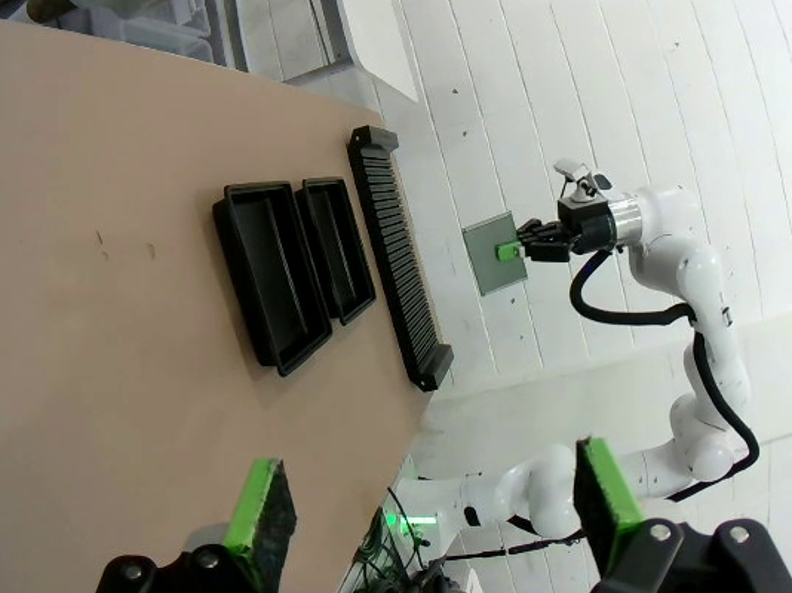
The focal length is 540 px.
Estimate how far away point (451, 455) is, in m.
2.18
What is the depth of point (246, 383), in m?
0.47
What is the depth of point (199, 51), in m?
1.95
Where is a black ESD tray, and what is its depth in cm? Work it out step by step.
Pixel: (260, 227)
Edges: (247, 183), (299, 364)
Size in pixels = √((299 - 247)² + (364 - 183)²) = 188 px
Real size ≈ 19.0 cm
Depth = focal length · real size / size in pixels = 540 · 19.0 / 188 = 54.6 cm
